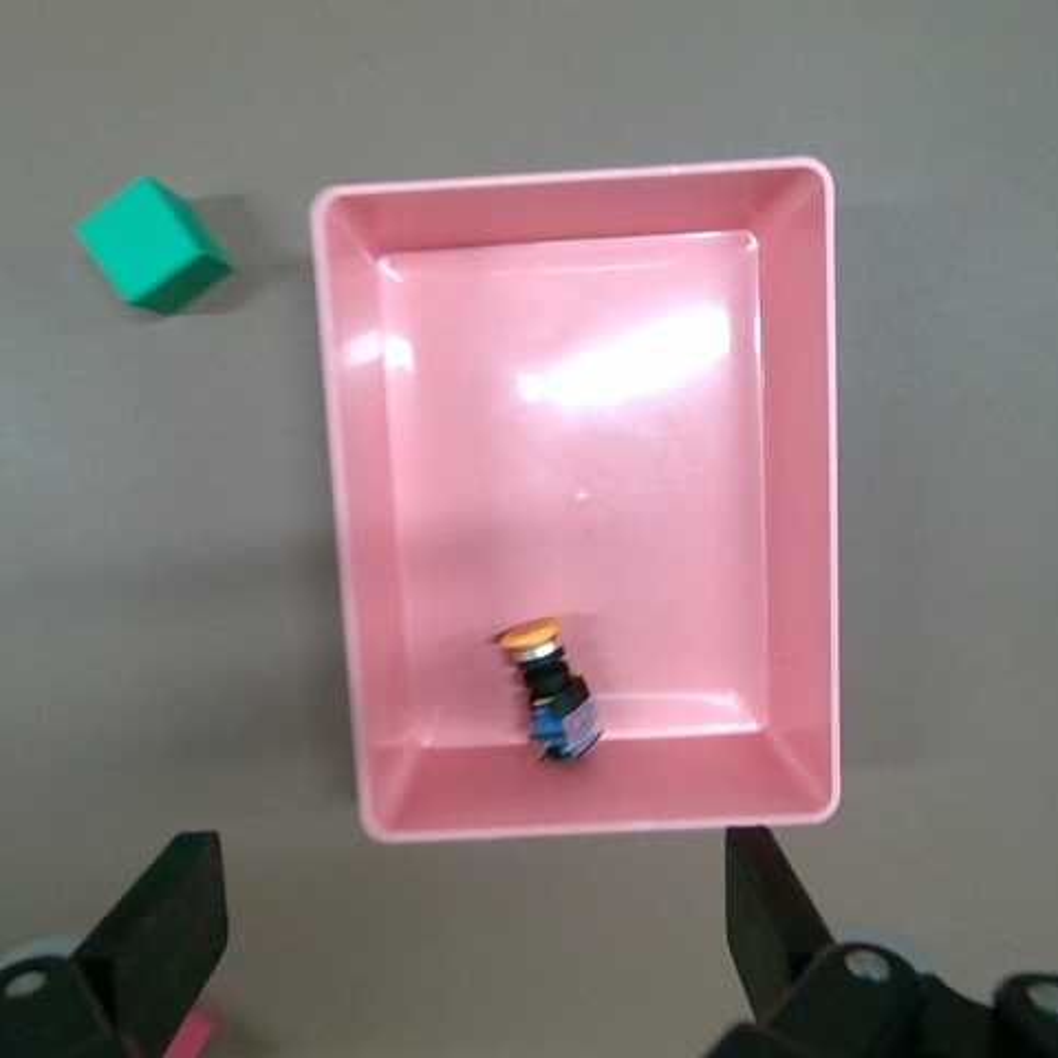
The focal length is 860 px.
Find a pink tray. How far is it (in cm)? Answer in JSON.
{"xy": [583, 362], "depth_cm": 49.6}
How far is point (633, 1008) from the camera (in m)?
0.549
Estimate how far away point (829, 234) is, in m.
0.393
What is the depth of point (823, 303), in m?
0.401
